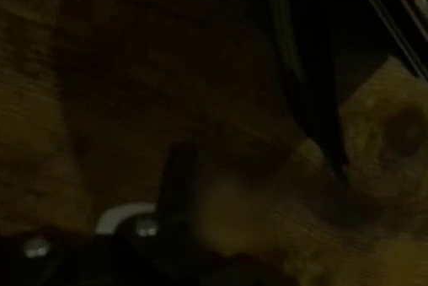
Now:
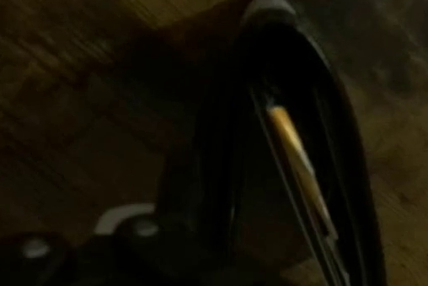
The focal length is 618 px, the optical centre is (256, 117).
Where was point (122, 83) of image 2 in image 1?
out of view
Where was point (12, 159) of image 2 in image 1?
[73, 74]
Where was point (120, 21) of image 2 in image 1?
out of view
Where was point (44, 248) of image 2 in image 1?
on the gripper
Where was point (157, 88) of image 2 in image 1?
out of view
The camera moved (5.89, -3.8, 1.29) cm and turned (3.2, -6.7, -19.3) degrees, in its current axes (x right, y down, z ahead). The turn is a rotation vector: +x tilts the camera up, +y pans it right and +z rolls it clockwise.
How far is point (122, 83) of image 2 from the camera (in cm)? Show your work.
Same point in image 1: out of view, so can't triangulate
Depth by eye ≈ 24.1 cm
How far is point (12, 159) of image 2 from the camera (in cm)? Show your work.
Same point in image 1: (73, 74)
Lens distortion: small
With the camera's turn undone = (73, 74) rotated by (-3.2, 6.7, 19.3) degrees = (167, 64)
Shift in x = 167 − 12 = 155 px
Pixels from centre = 167 − 256 = -89 px
Depth = (focal length × move right − pixels from centre × move ahead) ÷ shift = (618 × 5.89 − (-89) × 1.29) ÷ 155 = (3640.02 − (-114.81)) ÷ 155 = 3754.83 ÷ 155 = 24.2 cm
